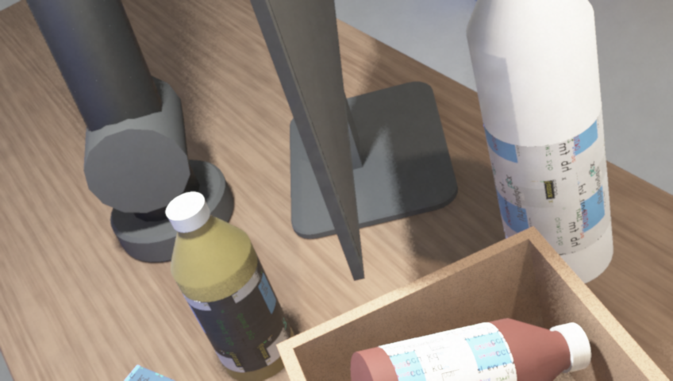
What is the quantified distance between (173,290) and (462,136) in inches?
13.34

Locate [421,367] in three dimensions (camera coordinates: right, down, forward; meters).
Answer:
(0.050, 0.105, 0.499)

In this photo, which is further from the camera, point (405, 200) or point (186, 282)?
point (405, 200)

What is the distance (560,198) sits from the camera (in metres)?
0.643

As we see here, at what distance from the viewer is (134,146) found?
79.0 cm

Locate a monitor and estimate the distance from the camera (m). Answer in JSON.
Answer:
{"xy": [379, 136], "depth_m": 0.918}

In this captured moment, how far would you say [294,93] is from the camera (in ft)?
1.626

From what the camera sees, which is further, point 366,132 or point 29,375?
point 366,132

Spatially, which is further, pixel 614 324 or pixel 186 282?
pixel 186 282

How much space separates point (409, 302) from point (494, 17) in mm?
204

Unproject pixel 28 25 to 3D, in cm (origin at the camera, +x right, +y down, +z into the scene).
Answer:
(-52.3, -28.1, 143.5)

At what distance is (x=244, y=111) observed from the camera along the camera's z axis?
1048 mm

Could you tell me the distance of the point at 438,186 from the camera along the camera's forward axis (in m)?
0.831

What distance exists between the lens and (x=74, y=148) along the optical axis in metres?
1.089

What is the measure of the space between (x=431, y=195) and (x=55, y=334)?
1.292 ft

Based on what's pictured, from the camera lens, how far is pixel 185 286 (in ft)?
2.139

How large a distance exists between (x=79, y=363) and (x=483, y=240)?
39.3 cm

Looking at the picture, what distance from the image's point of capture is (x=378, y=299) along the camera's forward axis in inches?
23.22
